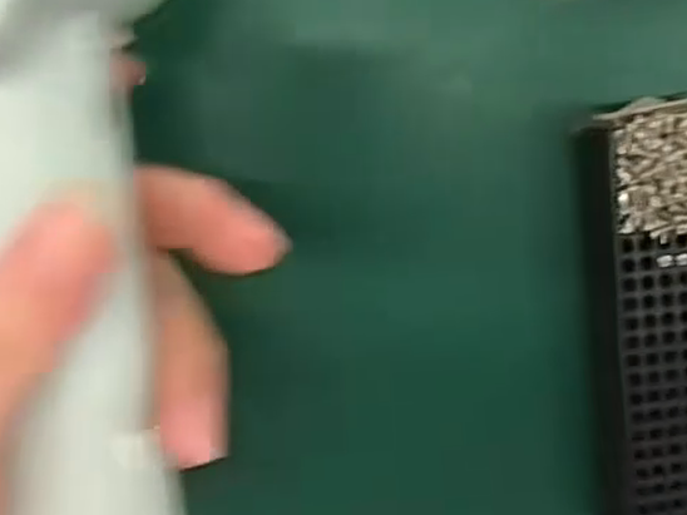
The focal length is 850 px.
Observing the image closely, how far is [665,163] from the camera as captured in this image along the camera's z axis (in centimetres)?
24.2

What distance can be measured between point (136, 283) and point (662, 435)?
0.176 m

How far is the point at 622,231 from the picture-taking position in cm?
25.6

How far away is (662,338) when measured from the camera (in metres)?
0.265

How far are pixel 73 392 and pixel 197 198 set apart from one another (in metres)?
0.047

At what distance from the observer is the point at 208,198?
0.180 meters

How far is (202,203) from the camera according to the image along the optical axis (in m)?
0.179

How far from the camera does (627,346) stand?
26.5cm

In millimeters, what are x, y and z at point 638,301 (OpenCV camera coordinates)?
(93, 13, 262)

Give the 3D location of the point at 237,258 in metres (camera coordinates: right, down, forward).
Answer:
(-0.021, 0.000, 0.176)

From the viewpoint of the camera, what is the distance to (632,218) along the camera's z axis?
0.253m

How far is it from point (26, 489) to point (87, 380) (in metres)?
0.029

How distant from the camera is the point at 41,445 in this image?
187mm

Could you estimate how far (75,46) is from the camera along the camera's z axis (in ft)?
0.534

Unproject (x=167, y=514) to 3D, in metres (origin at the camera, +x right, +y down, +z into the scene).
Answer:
(-0.040, 0.058, 0.207)
